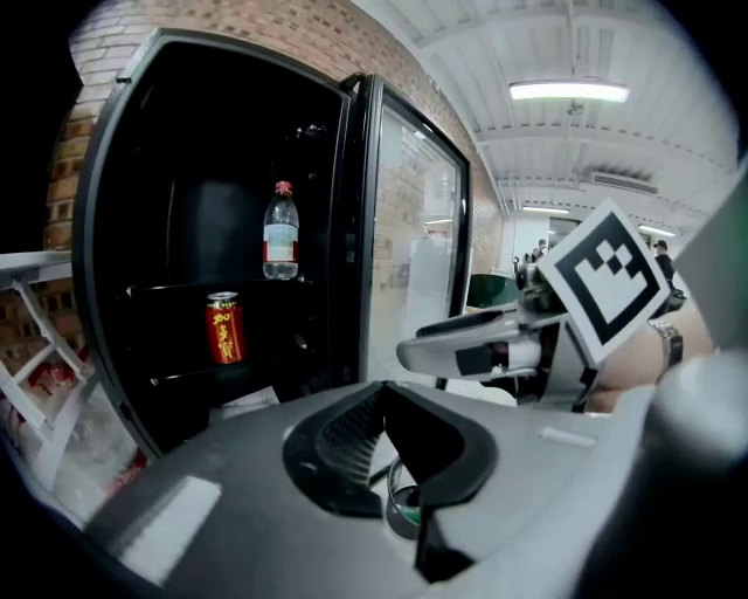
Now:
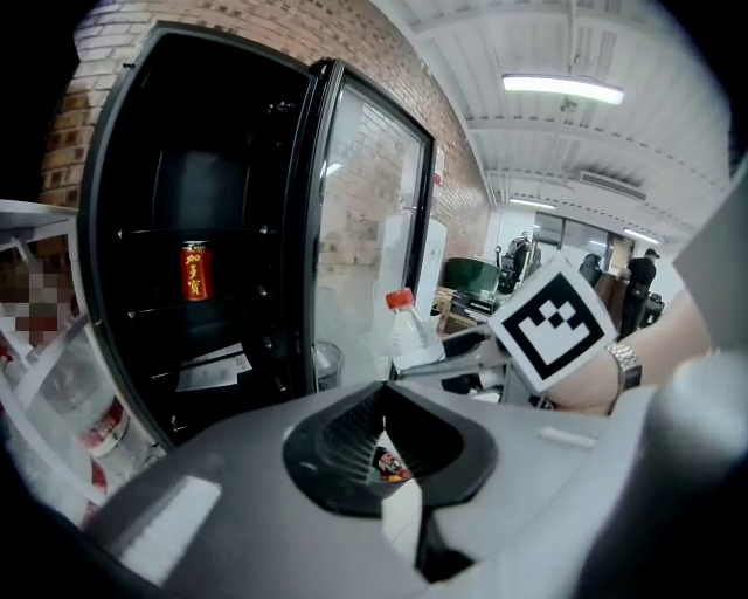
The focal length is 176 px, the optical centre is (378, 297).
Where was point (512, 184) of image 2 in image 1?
[524, 192]
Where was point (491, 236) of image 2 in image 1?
[506, 247]
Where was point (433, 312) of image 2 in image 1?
hidden
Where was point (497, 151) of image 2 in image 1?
[507, 161]
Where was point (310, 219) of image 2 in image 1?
[365, 272]
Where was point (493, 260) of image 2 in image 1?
[511, 271]
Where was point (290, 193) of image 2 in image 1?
[335, 238]
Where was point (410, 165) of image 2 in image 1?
[450, 194]
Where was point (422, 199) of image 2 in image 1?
[462, 229]
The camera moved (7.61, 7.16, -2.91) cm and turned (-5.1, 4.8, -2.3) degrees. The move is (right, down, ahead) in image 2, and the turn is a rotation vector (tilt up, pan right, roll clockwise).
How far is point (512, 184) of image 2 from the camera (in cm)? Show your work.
Same point in image 1: (524, 192)
Lens distortion: too large to triangulate
Depth by eye ≈ 313.6 cm
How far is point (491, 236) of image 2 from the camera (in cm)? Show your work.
Same point in image 1: (506, 247)
Lens distortion: too large to triangulate
Depth by eye ≈ 406.7 cm
